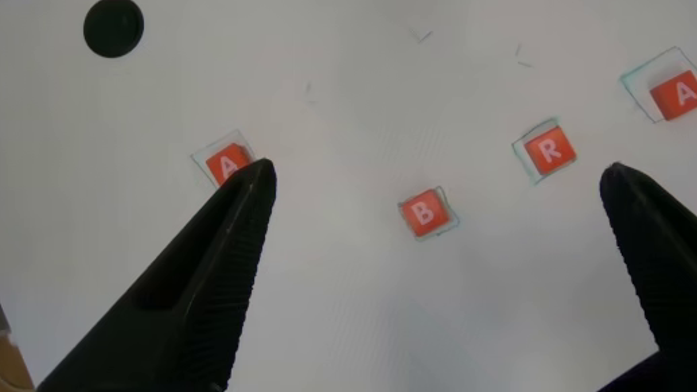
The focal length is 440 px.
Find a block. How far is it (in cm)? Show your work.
Position in the image: (680, 96)
Edge pixels: (671, 79), (687, 111)
Size in pixels = √((687 - 671)² + (111 - 79)²) = 36 px
True size ≈ 2.8 cm
Distance = focal length × true size / size in pixels = 440 × 2.8 / 36 = 34.2 cm
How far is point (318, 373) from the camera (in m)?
0.36
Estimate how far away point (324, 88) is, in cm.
38.3
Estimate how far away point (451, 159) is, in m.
0.37
